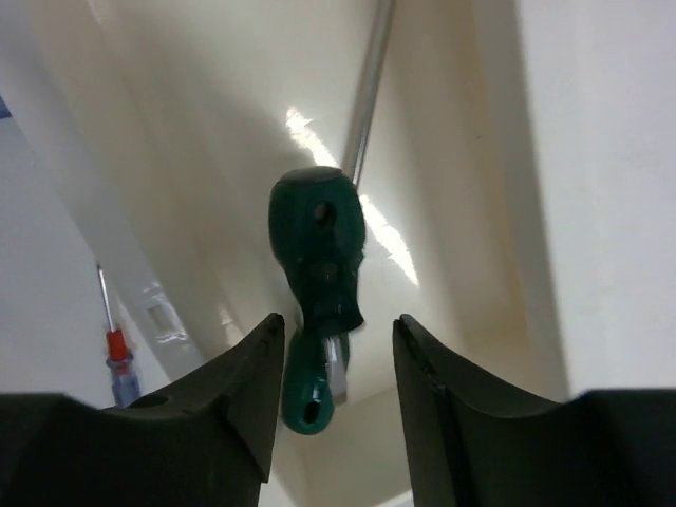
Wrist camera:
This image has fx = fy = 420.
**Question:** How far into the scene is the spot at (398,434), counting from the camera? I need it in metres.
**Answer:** 0.205m

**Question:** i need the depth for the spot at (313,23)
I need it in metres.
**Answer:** 0.169m

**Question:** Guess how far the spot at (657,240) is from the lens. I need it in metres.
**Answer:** 0.144m

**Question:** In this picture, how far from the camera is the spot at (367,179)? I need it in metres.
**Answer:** 0.194m

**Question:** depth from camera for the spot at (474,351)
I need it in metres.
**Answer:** 0.238m

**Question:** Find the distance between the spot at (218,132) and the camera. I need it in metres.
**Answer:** 0.174m

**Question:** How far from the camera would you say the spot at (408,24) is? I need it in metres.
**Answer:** 0.176m

